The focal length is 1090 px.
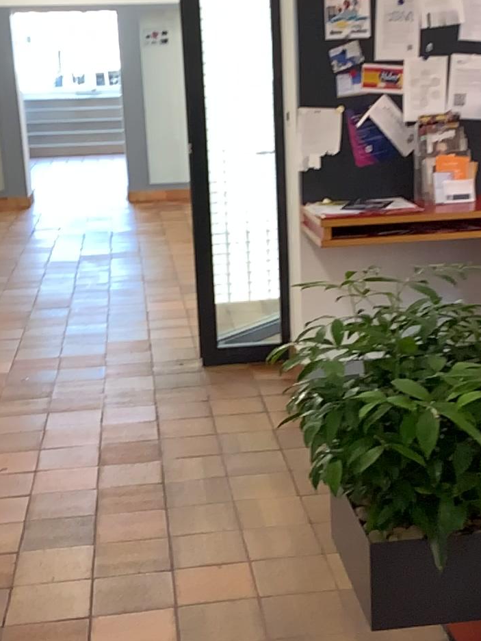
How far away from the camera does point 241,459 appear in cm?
446

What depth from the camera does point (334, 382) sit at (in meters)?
2.51

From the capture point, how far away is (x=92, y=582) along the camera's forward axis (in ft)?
11.3

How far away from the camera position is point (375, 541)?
247 cm

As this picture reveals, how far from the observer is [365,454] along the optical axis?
7.83ft

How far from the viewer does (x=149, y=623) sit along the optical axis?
3193 millimetres
